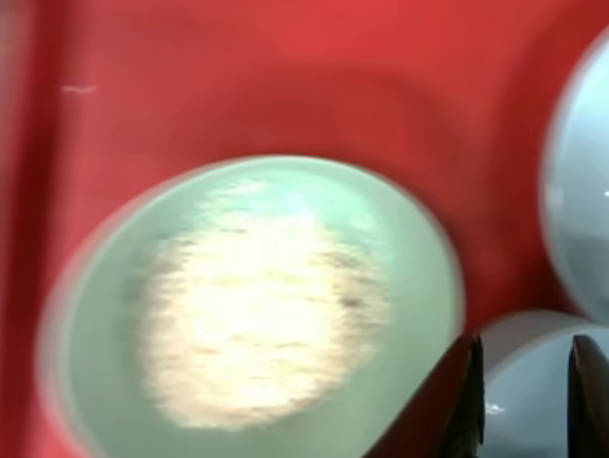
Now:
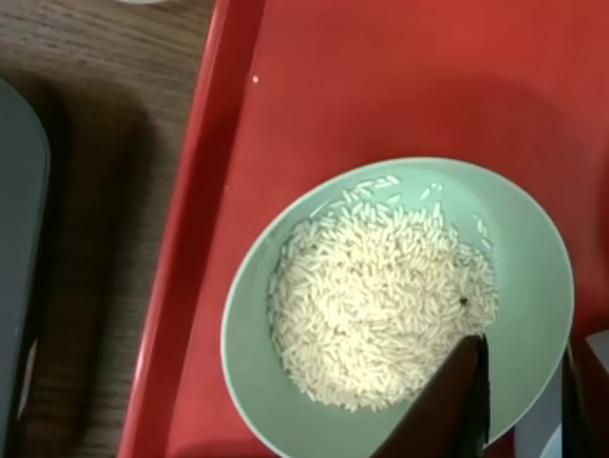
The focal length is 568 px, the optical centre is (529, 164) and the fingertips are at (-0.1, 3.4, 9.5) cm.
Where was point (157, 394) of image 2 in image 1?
[7, 441]
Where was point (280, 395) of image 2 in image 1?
[144, 426]
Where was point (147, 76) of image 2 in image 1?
out of view
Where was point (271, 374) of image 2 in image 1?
[131, 406]
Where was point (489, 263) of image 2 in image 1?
[376, 260]
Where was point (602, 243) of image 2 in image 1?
[497, 227]
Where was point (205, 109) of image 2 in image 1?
[23, 127]
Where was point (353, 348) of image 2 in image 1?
[226, 366]
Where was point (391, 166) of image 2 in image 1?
[242, 170]
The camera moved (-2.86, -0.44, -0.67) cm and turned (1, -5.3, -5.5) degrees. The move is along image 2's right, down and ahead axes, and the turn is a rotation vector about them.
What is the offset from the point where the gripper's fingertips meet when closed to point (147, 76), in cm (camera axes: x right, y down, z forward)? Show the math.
Same point in image 1: out of view, so can't triangulate
Estimated depth: about 19.1 cm
Right of the camera: about -13.0 cm
Down from the camera: about -3.0 cm
Offset = (right, down, depth) - fingertips = (-13.0, -3.0, 19.1) - (-0.1, 3.4, 9.5) = (-12.9, -6.4, 9.6) cm
If I closed now, would that point be between the fingertips? no
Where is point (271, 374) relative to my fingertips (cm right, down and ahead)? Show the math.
Same point in image 1: (131, 406)
Lens distortion: small
Without the rotation = (131, 406) rotated by (-1, 5.3, 5.5) degrees = (182, 368)
Parallax in x = 182 - 271 = -89 px
Pixels from centre = 182 - 529 = -347 px
Depth = (focal length * move right - pixels from centre * move ahead) / parallax = (568 * (-2.86) - (-347) * (-0.67)) / (-89) = (-1624.48 - 232.49) / (-89) = -1856.97 / (-89) = 20.9 cm
Right of the camera: about -9.6 cm
Down from the camera: about 7.8 cm
Offset = (right, down, depth) - fingertips = (-9.6, 7.8, 20.9) - (-0.1, 3.4, 9.5) = (-9.5, 4.4, 11.4) cm
If I closed now, would that point be between the fingertips? no
